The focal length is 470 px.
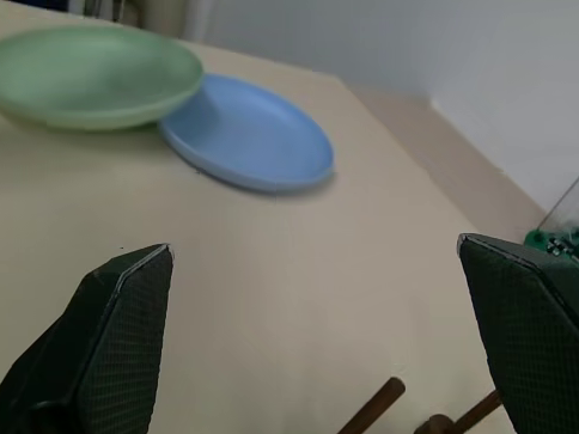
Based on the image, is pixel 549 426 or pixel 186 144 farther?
pixel 186 144

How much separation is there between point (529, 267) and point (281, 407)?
221 mm

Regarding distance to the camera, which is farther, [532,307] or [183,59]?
[183,59]

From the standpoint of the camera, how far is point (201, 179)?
1.317ft

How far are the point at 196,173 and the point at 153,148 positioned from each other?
0.044 meters

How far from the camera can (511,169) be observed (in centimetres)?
72.6

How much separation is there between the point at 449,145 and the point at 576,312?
2.323 feet

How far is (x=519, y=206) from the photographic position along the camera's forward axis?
2.167ft

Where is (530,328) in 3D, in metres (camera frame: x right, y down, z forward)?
(0.038, 0.018, 0.075)

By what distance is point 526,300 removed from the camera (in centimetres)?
7.7

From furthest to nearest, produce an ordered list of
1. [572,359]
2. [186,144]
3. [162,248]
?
1. [186,144]
2. [162,248]
3. [572,359]

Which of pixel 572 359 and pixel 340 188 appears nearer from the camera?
pixel 572 359

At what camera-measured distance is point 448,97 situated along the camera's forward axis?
818mm

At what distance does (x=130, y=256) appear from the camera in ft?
0.292

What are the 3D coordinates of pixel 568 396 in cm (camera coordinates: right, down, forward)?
(3.9, 2.5, 6.7)

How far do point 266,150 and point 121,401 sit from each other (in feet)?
1.383

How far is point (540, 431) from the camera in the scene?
2.87 inches

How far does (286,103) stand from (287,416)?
37.0 centimetres

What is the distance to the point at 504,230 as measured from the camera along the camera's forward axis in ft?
1.893

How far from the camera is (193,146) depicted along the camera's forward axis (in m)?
0.426

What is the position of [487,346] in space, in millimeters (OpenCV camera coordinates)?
(38, 25, 90)

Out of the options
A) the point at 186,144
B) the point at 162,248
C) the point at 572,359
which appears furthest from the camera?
the point at 186,144
